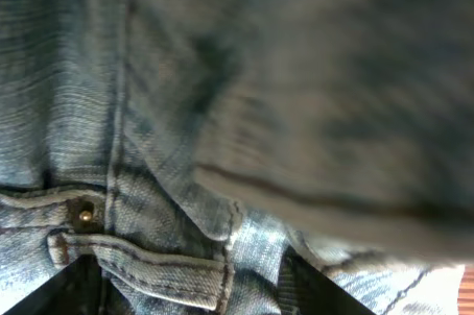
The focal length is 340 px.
Q: How far is the fingertip position from the denim at 153,92? No need to be exact. Reply in plain English.
A: About 52 millimetres straight-line.
